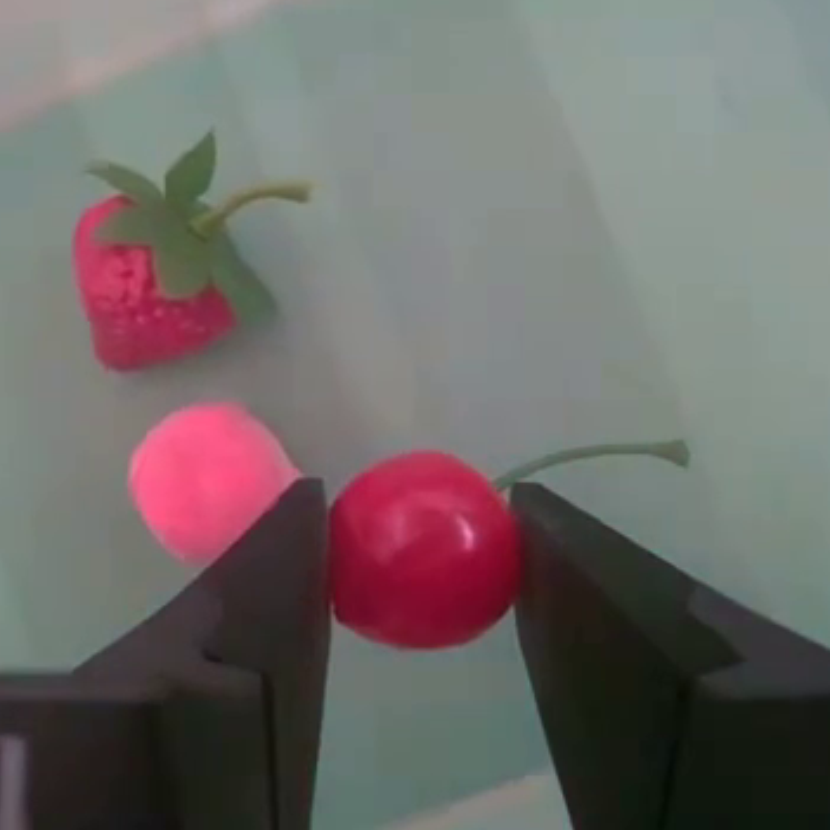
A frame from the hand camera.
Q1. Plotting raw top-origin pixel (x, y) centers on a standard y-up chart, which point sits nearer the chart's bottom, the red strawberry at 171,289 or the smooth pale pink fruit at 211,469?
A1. The red strawberry.

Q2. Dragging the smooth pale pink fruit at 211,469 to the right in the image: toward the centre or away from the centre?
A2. Toward the centre.

